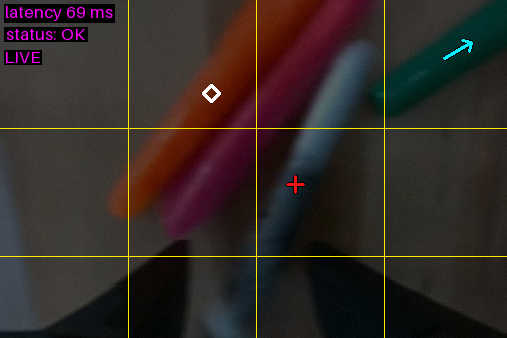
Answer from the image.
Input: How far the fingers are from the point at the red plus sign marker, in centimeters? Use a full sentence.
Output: The gap between the jaw tips and the point at the red plus sign marker is about 2.8 centimetres.
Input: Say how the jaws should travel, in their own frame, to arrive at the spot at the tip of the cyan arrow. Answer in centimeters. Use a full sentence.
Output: For the jaws to reach the spot at the tip of the cyan arrow, they need to travel 4.7 centimetres right, 6.1 centimetres up and 0.5 centimetres back.
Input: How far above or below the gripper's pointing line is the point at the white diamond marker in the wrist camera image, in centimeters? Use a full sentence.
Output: According to the wrist camera, the point at the white diamond marker sits relative to the claw's center line at 4.8 centimetres up.
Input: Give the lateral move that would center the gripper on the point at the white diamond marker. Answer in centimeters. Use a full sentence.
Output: Measured sideways from the fingers, the position of the point at the white diamond marker is 1.3 centimetres left.
